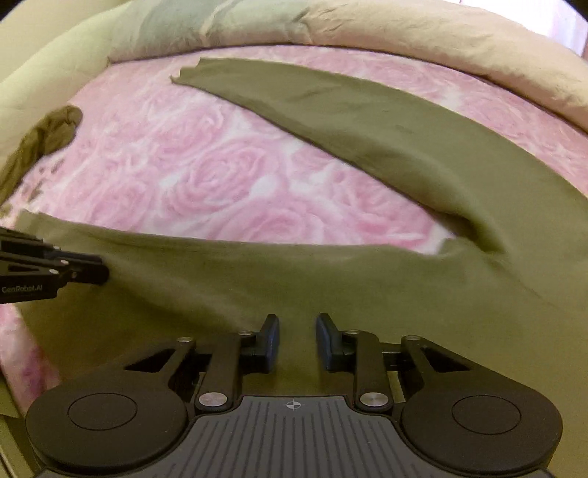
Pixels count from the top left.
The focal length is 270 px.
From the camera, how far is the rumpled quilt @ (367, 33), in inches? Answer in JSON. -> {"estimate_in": 16}
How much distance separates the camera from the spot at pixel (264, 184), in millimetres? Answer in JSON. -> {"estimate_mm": 235}
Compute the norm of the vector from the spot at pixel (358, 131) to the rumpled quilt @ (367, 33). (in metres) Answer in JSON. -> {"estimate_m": 0.37}
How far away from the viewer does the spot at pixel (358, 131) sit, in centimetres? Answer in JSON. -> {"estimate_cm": 25}
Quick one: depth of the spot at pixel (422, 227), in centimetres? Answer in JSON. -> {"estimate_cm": 20}
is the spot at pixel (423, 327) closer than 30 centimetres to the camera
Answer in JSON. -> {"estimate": true}
